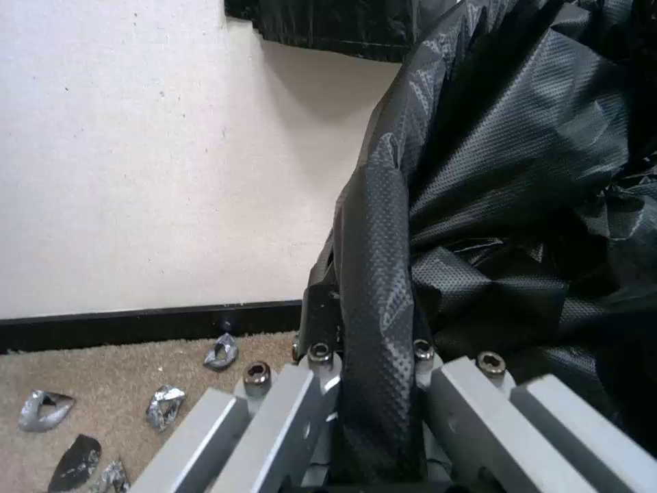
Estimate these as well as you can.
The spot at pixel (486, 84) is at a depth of 16.8 centimetres.
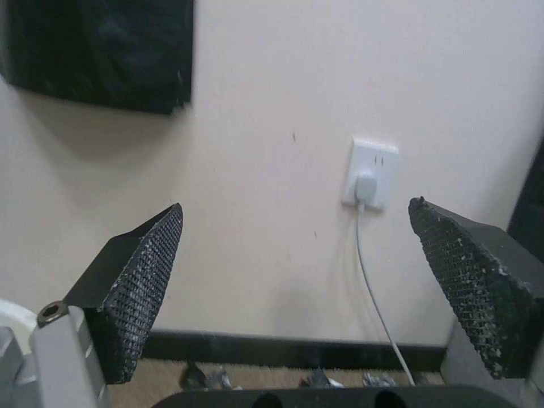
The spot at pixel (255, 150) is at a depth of 49.6 centimetres.
